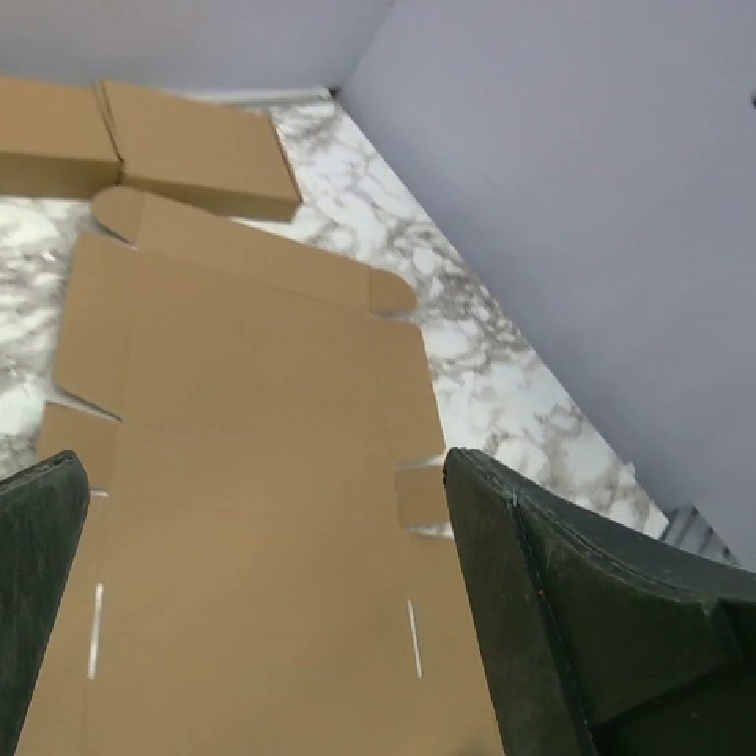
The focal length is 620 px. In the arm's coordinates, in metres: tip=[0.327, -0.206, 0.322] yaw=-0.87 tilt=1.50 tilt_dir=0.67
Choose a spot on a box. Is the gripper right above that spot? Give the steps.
Box: at (252, 610)
Spot straight below the gripper: (58, 677)
Offset right in the picture ≈ 0.127 m
Offset up in the picture ≈ 0.055 m
Picture right, in the arm's axes = (cos(yaw), sin(yaw)) = (cos(-0.87), sin(-0.87)) = (0.645, -0.764)
Picture up, in the arm's axes = (-sin(yaw), cos(yaw)) = (0.764, 0.645)
Move = offset right × picture right + offset up × picture up = 0.127 × (0.645, -0.764) + 0.055 × (0.764, 0.645) = (0.124, -0.062) m
Goal = tip + move = (0.327, -0.206) + (0.124, -0.062) = (0.451, -0.268) m
Length of the move = √(0.124² + (-0.062)²) = 0.139 m
Lined up (within 0.02 m)? 0.139 ≥ 0.02, so no
